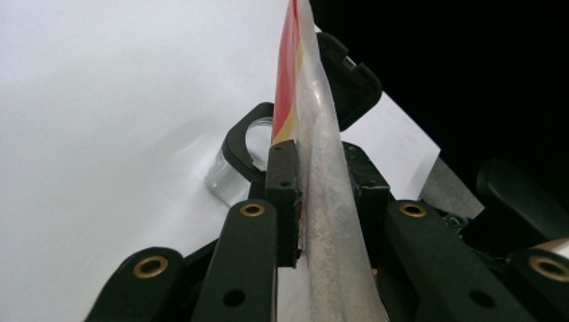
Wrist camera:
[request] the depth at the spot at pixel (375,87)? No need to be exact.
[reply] 0.22 meters
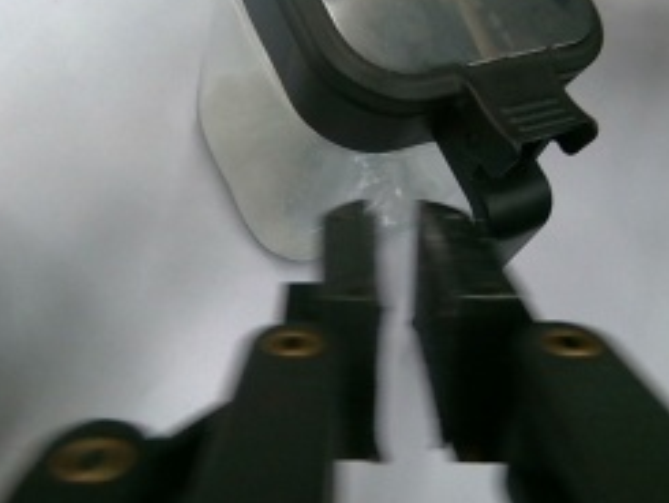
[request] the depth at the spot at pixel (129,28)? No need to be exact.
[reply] 0.20 meters
